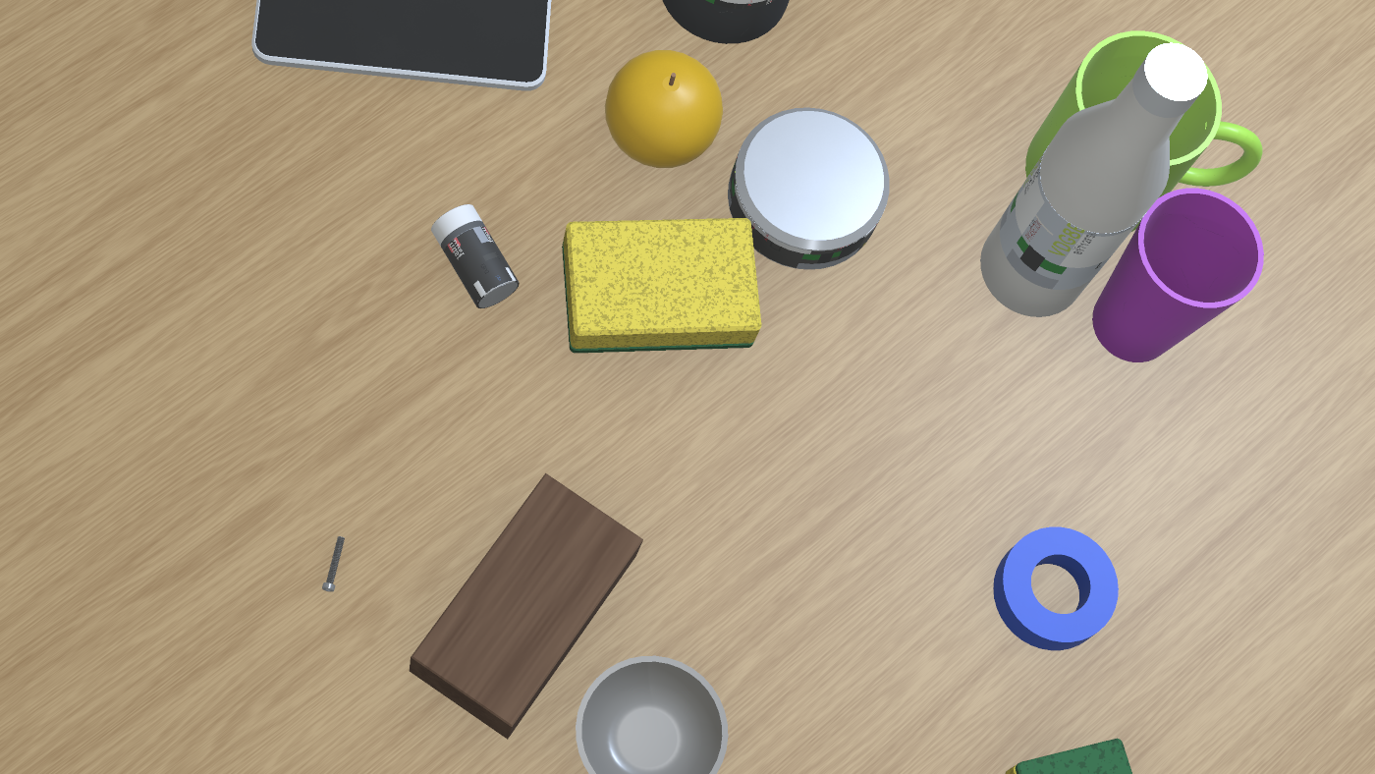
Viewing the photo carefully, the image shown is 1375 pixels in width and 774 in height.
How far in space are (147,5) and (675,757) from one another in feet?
1.641

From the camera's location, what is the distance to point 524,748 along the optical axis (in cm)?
109.6

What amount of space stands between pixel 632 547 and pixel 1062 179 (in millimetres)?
281

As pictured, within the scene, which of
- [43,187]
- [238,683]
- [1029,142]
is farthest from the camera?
[1029,142]

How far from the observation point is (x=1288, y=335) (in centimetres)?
123.4

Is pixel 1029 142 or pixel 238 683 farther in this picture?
pixel 1029 142

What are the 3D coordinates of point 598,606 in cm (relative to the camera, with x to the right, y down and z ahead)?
(-4.5, 11.1, 110.7)

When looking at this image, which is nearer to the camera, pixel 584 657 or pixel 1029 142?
pixel 584 657

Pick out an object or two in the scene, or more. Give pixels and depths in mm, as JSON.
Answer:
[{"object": "bowl", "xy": [651, 720], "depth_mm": 1105}, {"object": "bolt", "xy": [334, 566], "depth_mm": 1109}]

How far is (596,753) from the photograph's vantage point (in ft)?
3.574

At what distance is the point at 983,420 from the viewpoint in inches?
46.88

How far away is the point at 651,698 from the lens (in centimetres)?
110.9

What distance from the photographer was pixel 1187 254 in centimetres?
118.4

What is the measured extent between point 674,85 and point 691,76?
1.2cm

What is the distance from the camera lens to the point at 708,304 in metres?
1.160

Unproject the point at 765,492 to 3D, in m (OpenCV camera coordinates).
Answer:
(0.041, 0.056, 1.159)

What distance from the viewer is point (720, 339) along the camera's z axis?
1169 millimetres

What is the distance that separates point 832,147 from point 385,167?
0.243 meters
